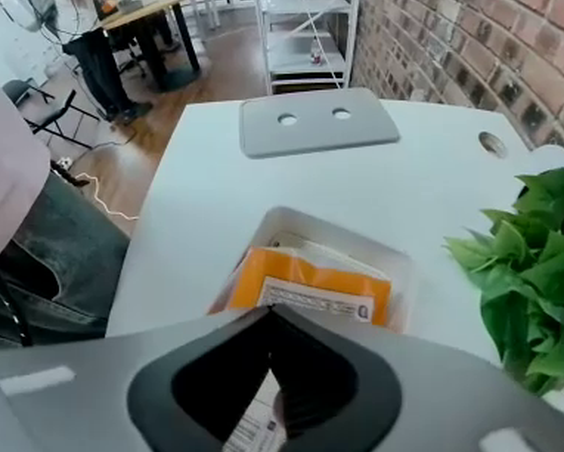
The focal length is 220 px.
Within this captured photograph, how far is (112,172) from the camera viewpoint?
132.7 centimetres

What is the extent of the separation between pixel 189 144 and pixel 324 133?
0.192 metres

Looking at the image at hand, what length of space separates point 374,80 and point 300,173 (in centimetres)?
107.9

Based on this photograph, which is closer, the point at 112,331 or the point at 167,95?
the point at 112,331

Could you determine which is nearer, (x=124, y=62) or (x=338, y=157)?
(x=338, y=157)

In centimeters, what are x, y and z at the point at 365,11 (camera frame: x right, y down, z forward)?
(48.3, -119.0, 87.5)

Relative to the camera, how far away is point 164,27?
2064 millimetres

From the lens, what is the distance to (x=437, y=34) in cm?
42.0

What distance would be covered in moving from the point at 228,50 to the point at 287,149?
2692 millimetres

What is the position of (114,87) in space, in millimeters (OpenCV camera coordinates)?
(-1346, -1068, 1309)

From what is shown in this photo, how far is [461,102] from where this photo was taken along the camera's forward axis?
0.413m

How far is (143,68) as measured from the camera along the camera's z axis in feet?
6.702

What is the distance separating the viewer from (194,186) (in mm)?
260

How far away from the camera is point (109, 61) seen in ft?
3.752

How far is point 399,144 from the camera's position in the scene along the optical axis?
27.2 centimetres

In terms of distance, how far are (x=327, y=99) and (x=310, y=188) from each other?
0.544 feet

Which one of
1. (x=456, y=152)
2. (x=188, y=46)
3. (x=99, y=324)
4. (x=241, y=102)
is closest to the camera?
(x=99, y=324)
